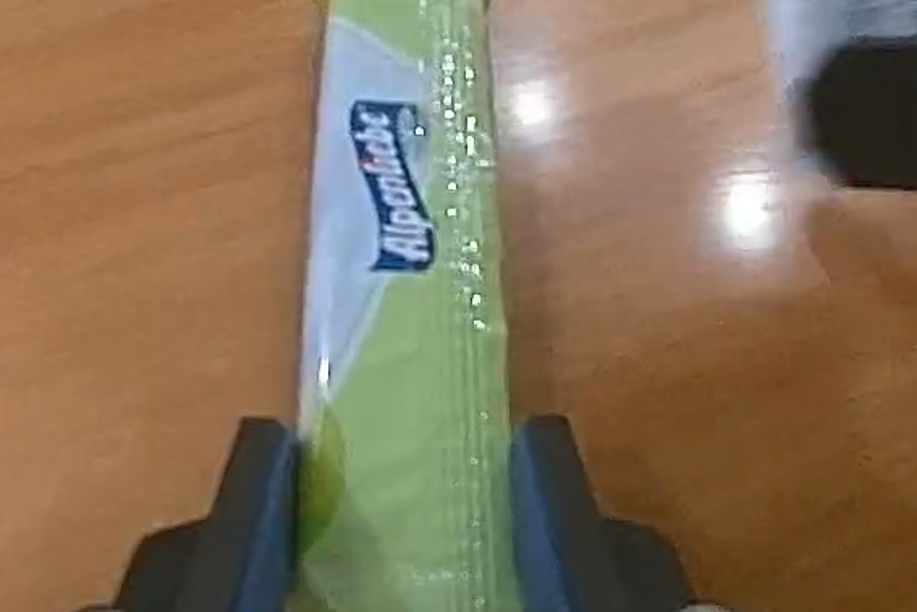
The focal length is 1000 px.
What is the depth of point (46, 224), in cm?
15.2
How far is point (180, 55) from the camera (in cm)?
17.7
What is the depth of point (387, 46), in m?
0.161
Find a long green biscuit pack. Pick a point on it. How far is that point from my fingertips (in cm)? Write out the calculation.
Where the fingertips would meet: pixel (400, 449), depth ~ 13.1 cm
Long green biscuit pack: pixel (409, 603), depth ~ 10.9 cm
Ahead = object depth - fingertip depth = 10.9 - 13.1 = -2.2 cm
Right of the fingertips ~ 0.1 cm
Down from the fingertips ~ 1.3 cm
Total distance = sqrt(ahead**2 + right**2 + down**2) = sqrt((-2.2)**2 + 0.1**2 + 1.3**2) = 2.6 cm
